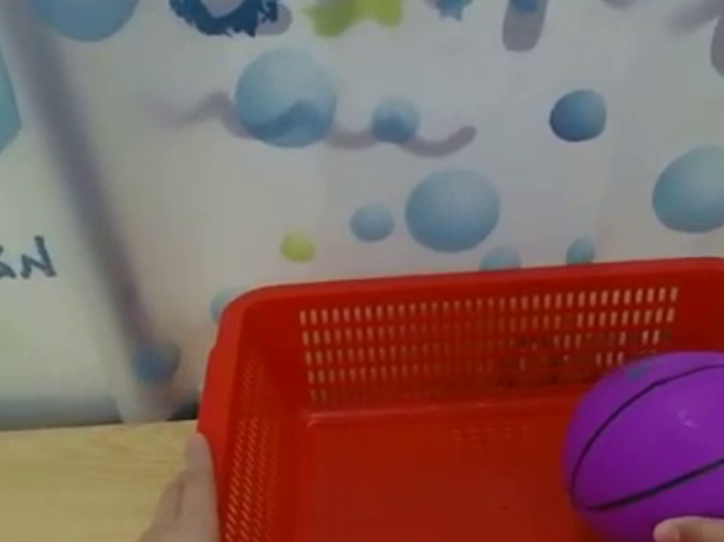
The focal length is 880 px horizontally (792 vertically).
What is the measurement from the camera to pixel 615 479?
42.6 cm

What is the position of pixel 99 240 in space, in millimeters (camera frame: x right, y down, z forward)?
(-163, -21, 549)

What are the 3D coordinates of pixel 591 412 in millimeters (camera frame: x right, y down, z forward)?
(118, 81, 452)

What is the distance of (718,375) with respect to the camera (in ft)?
1.432

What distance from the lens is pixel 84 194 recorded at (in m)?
0.529

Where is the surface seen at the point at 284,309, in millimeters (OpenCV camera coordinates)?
(-52, 28, 585)

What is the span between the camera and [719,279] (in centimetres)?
57.7

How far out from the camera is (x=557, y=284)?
596mm

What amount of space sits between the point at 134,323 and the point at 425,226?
0.208 meters

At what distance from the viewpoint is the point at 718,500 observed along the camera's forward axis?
0.398 m

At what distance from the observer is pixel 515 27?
51.4cm

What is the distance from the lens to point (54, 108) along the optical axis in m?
0.491

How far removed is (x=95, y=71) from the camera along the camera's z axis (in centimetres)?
48.5
